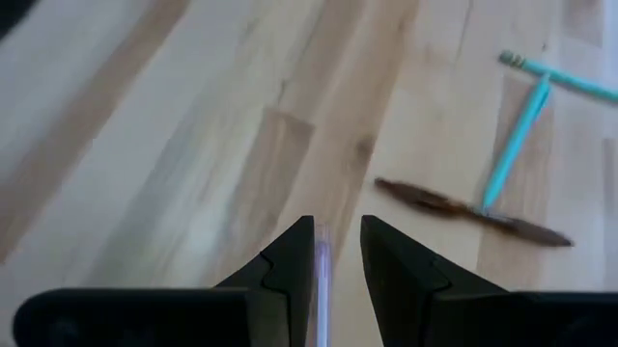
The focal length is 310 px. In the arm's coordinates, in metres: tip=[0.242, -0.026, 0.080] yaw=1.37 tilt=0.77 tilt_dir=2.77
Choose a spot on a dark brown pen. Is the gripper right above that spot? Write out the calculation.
Dark brown pen: at (473, 212)
Spot straight below the gripper: (303, 264)
Offset right in the picture ~ 0.116 m
Offset up in the picture ~ 0.036 m
Picture right, in the arm's axes = (cos(yaw), sin(yaw)) = (cos(1.37), sin(1.37)) = (0.199, 0.980)
Picture up, in the arm's axes = (-sin(yaw), cos(yaw)) = (-0.980, 0.199)
Move = offset right * picture right + offset up * picture up = 0.116 * (0.199, 0.980) + 0.036 * (-0.980, 0.199) = (-0.012, 0.121) m
Goal = tip + move = (0.242, -0.026) + (-0.012, 0.121) = (0.230, 0.095) m
Distance to move = sqrt((-0.012)**2 + 0.121**2) = 0.122 m
Lined up (within 0.02 m)? 0.122 >= 0.02, so no
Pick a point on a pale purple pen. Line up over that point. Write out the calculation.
Pale purple pen: at (322, 265)
Spot straight below the gripper: (303, 264)
Offset right in the picture ~ 0.011 m
Offset up in the picture ~ 0.000 m
Picture right, in the arm's axes = (cos(yaw), sin(yaw)) = (cos(1.37), sin(1.37)) = (0.199, 0.980)
Picture up, in the arm's axes = (-sin(yaw), cos(yaw)) = (-0.980, 0.199)
Move = offset right * picture right + offset up * picture up = 0.011 * (0.199, 0.980) + 0.000 * (-0.980, 0.199) = (0.002, 0.011) m
Goal = tip + move = (0.242, -0.026) + (0.002, 0.011) = (0.244, -0.015) m
Distance to move = sqrt(0.002**2 + 0.011**2) = 0.011 m
Lined up to begin with (within 0.02 m)? 0.011 < 0.02, so yes
